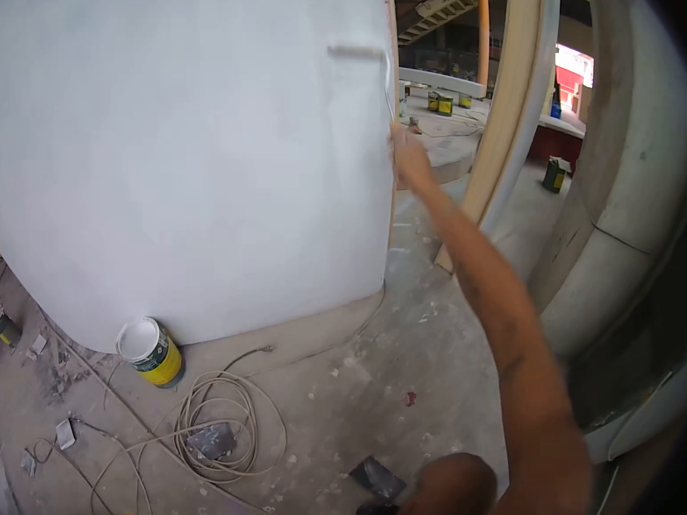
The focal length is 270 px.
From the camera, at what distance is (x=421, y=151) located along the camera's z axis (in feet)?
1.464

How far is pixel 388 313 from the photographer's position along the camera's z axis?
2.974ft

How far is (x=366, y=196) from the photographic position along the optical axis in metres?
0.687

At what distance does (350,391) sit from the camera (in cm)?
72.6

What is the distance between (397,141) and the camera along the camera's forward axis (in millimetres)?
449

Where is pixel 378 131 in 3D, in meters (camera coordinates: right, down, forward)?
(0.083, -0.280, 0.560)

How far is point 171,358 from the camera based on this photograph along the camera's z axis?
2.162ft

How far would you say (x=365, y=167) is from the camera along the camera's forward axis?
0.631 meters

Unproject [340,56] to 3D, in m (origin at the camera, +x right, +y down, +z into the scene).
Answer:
(0.007, -0.376, 0.410)

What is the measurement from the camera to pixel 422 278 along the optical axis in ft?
3.328

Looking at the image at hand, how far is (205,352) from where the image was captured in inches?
30.87

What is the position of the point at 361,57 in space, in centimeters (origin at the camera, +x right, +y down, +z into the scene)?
(4.9, -38.5, 42.4)
